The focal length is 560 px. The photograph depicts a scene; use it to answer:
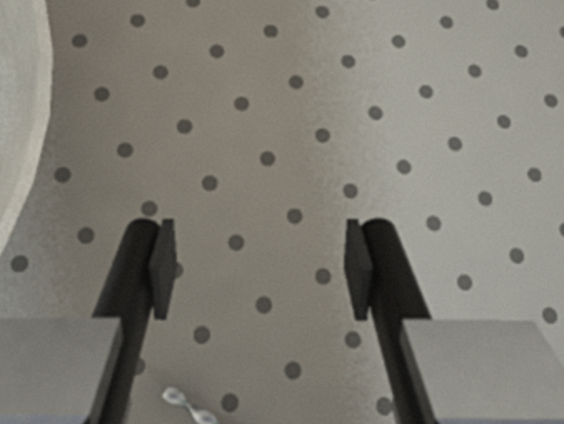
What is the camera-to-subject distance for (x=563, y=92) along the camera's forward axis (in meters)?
0.212

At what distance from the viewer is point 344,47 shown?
0.200 meters

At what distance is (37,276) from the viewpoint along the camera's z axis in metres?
0.171

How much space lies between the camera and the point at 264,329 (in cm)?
18.0

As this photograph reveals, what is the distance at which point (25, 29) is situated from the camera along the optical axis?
5.53 inches

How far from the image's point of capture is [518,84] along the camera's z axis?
210 mm

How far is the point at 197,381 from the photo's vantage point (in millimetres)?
175

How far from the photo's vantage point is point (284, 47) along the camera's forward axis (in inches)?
7.73
